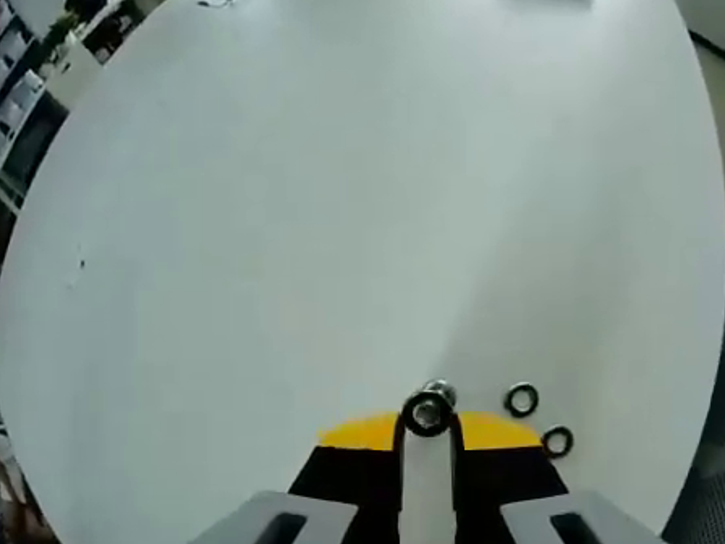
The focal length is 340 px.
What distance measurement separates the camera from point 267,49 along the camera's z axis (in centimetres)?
32.6

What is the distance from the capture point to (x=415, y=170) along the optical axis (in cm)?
22.2

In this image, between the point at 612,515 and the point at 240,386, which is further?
the point at 240,386

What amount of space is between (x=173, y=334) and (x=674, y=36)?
0.596 meters

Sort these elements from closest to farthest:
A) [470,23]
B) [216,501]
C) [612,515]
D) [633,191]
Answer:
[612,515] → [633,191] → [216,501] → [470,23]

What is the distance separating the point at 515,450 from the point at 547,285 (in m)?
0.129

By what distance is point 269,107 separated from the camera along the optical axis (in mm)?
285

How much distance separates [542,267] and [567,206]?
0.152 ft

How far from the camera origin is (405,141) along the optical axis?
0.761 ft

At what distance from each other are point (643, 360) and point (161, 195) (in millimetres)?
416

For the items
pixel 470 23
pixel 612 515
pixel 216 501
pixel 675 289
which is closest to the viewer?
pixel 612 515

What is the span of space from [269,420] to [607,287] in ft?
0.739

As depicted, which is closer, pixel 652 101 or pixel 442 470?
pixel 442 470

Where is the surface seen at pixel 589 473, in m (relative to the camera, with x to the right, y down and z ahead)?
(0.123, 0.118, 0.138)

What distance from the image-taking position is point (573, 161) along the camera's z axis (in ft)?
0.631

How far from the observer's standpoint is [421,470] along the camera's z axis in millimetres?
168

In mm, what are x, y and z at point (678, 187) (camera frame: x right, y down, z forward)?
(225, -62, 163)

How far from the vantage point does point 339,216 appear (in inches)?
8.96

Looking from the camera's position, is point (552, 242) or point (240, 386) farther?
point (240, 386)

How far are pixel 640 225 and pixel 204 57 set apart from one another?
52.7 centimetres

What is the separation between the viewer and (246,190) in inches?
10.21

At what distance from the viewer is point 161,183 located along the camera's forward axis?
0.301m

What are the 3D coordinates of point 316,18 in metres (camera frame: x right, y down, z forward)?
(-0.069, -0.298, 0.325)
